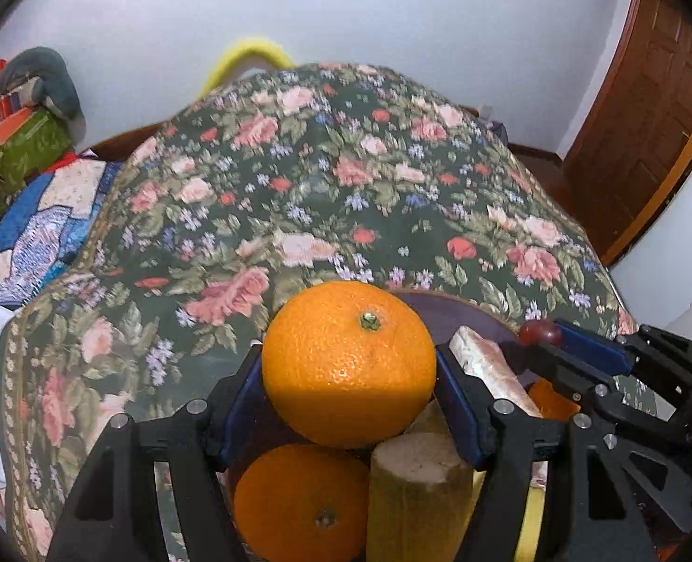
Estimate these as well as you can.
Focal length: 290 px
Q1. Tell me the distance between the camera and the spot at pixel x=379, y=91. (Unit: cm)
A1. 39.5 centimetres.

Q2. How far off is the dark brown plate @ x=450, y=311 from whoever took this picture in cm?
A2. 16.6 centimetres.

